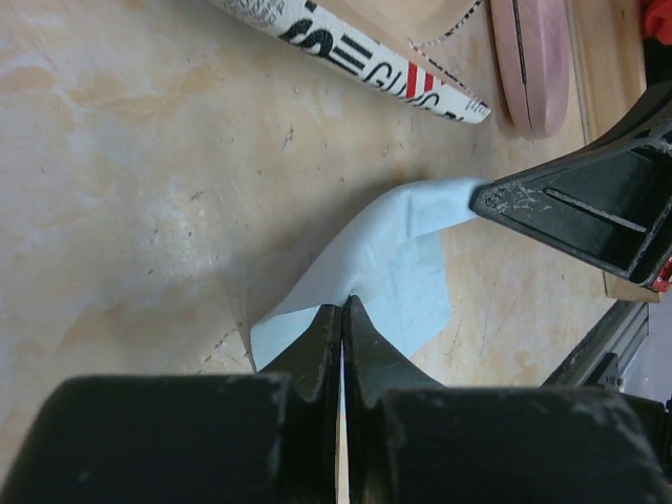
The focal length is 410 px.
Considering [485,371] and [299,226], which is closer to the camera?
[299,226]

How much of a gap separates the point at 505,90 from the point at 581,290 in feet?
0.854

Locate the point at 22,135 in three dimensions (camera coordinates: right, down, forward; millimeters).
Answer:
(-86, -32, 110)

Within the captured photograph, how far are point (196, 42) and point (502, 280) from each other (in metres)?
0.257

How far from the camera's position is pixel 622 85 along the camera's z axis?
37.6 cm

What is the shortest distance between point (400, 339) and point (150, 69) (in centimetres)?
16.8

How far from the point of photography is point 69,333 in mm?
119

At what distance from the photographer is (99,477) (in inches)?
1.16

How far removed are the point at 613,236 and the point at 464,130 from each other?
0.356 ft

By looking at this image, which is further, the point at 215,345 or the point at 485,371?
the point at 485,371

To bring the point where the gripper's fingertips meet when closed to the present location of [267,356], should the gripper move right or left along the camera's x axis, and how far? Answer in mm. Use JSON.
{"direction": "left", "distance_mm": 31}

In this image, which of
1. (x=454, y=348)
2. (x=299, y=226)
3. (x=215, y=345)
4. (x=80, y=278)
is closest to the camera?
(x=80, y=278)

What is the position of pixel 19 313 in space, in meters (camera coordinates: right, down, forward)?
(-0.088, 0.017, 0.111)

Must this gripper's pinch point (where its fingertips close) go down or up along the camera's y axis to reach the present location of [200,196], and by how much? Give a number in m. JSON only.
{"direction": "up", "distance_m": 0.039}

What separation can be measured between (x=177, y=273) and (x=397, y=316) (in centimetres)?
12.0

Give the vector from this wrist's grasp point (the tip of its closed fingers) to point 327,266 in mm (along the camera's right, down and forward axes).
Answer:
(-6, -14, 9)

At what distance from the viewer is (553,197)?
20.0 cm

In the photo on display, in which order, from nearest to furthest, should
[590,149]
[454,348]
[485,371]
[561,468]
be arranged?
[561,468]
[590,149]
[454,348]
[485,371]

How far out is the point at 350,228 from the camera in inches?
6.68

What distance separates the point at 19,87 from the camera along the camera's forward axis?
0.108 metres

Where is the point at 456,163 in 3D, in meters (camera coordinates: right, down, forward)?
(0.072, -0.056, 0.256)

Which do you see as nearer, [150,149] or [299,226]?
[150,149]

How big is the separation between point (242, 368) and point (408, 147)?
0.142m

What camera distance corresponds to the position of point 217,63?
5.75 inches

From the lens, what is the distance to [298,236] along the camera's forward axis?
0.574ft

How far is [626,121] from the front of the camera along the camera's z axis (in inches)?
8.32

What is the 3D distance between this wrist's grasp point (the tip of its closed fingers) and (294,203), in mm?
51
